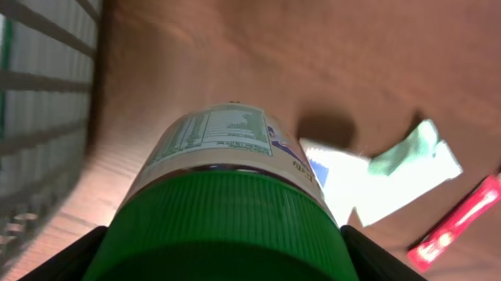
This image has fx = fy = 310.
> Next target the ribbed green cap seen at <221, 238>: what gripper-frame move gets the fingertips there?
0.1 centimetres to the right, 2.8 centimetres up and 2.6 centimetres back
